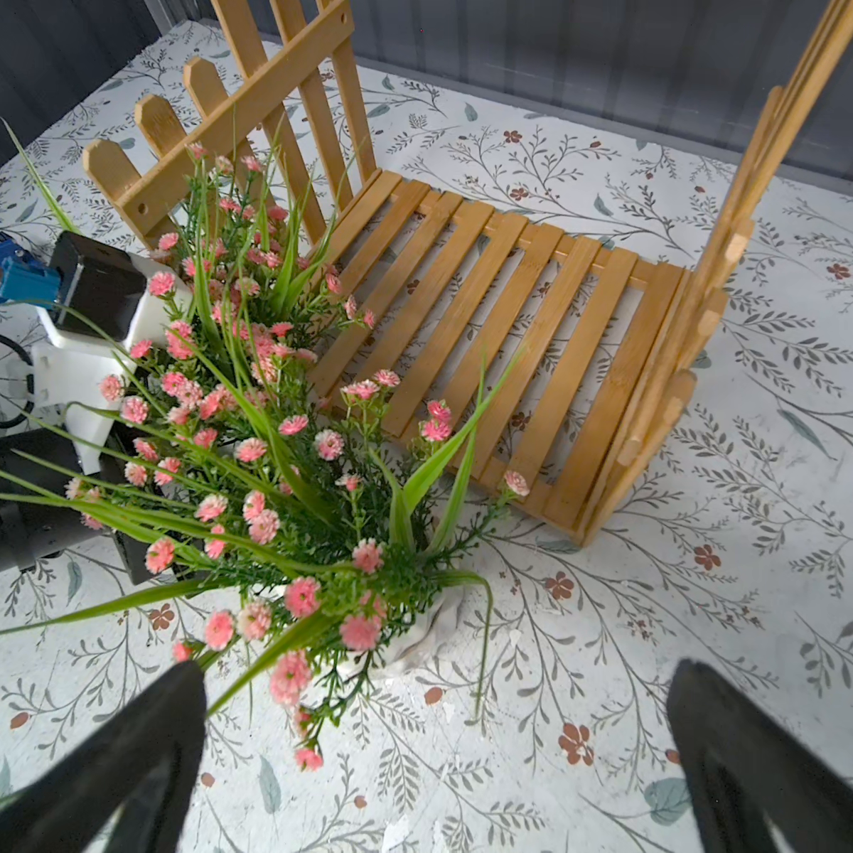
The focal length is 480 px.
### hmm, the slatted wooden rack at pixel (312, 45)... left of my hand or right?
a) right
b) left
b

### Please check if the fingers are aligned to the pink plant at pixel (303, 591) within 3 cm.
a) No
b) Yes
a

### Tell me how much farther the gripper must advance to line up with the slatted wooden rack.
a) 20 cm
b) 91 cm
c) 55 cm
d) 33 cm
d

### Along the approach direction, how far must the gripper still advance to reach the pink plant at pixel (303, 591)?
a) 7 cm
b) 5 cm
b

### I want to point straight at the slatted wooden rack. In my camera view, up or down?
a) up
b) down
a

